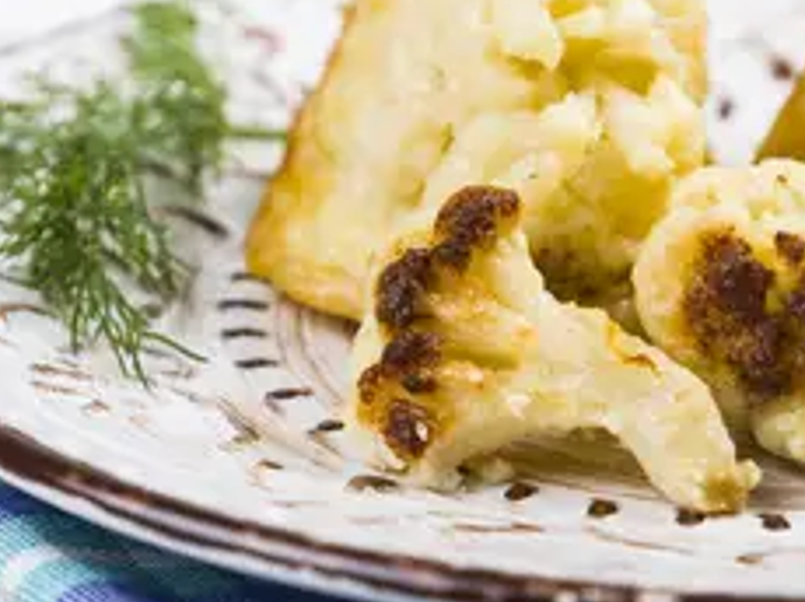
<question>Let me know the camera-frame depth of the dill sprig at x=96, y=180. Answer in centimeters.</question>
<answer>68.3cm</answer>
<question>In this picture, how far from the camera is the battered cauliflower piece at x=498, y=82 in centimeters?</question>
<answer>64.6cm</answer>
